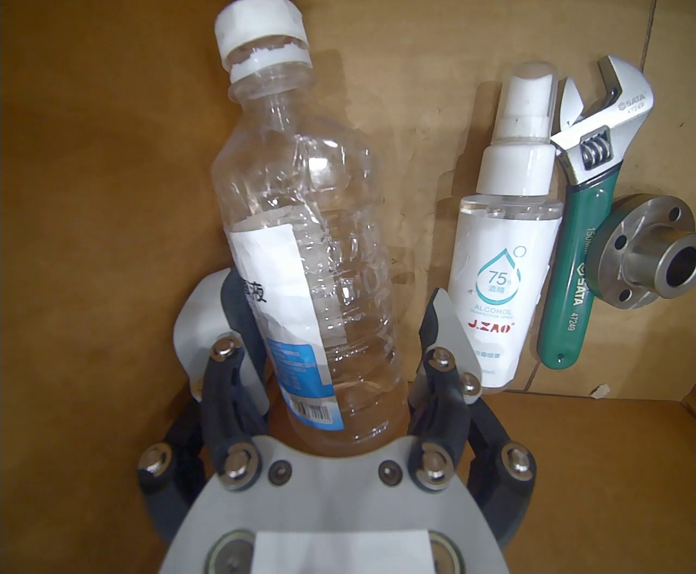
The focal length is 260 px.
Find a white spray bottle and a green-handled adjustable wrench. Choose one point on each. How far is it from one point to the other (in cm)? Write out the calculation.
White spray bottle: at (508, 224), depth ≈ 11.2 cm
Green-handled adjustable wrench: at (590, 142), depth ≈ 10.8 cm
Offset across the image ≈ 5.5 cm
Depth offset = 11.2 - 10.8 = 0.4 cm
Total distance = sqrt(offset across the image^2 + depth offset^2) = sqrt(5.5^2 + 0.4^2) = 5.5 cm
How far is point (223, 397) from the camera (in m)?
0.07
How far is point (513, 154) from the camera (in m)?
0.11
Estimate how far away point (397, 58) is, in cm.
10.9
